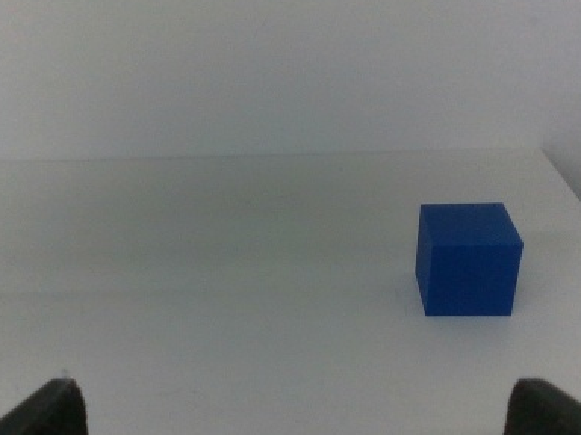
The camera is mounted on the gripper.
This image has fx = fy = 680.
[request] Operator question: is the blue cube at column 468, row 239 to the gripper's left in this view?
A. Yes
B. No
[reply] B
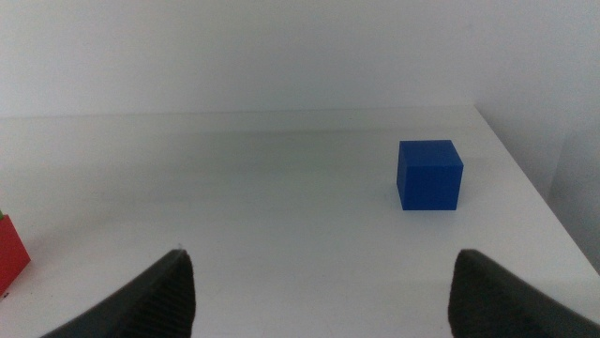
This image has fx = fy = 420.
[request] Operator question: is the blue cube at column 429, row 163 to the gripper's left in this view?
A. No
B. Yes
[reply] A
